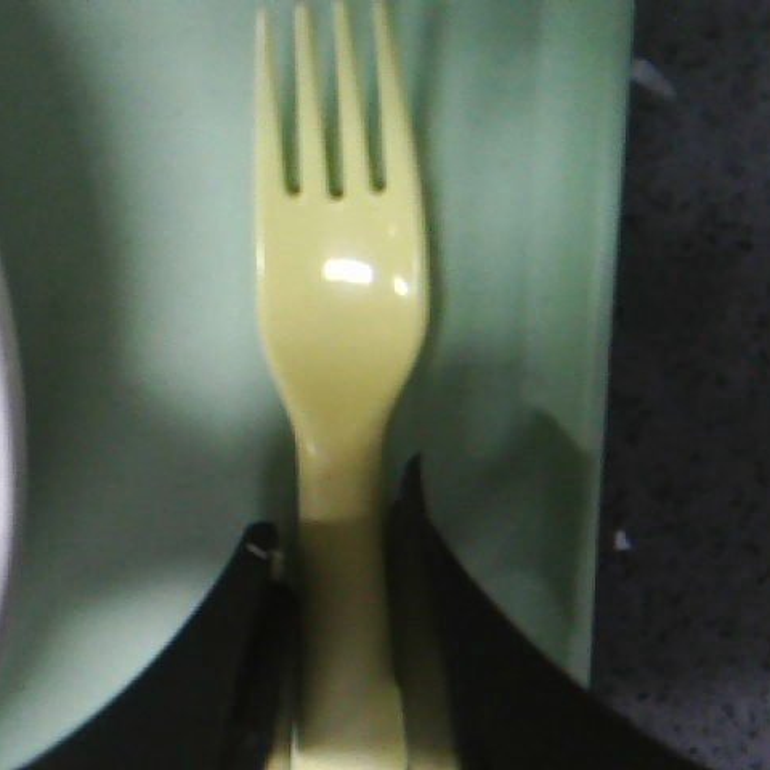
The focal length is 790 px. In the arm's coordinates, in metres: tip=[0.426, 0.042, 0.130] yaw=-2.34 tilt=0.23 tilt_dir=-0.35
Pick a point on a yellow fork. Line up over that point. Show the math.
Yellow fork: pixel (339, 257)
Where the gripper would land: (345, 583)
Offset right in the picture ≈ 0.000 m
Offset up in the picture ≈ 0.047 m
Picture right, in the arm's axes = (cos(yaw), sin(yaw)) = (cos(-2.34), sin(-2.34)) = (-0.696, -0.718)
Picture up, in the arm's axes = (-sin(yaw), cos(yaw)) = (0.718, -0.696)
Move = offset right · picture right + offset up · picture up = 0.000 · (-0.696, -0.718) + 0.047 · (0.718, -0.696) = (0.034, -0.033) m
New position = tip + move = (0.426, 0.042) + (0.034, -0.033) = (0.460, 0.009) m
Distance to move = √(0.034² + (-0.033)²) = 0.047 m
Already lined up (within 0.02 m)? 0.047 ≥ 0.02, so no
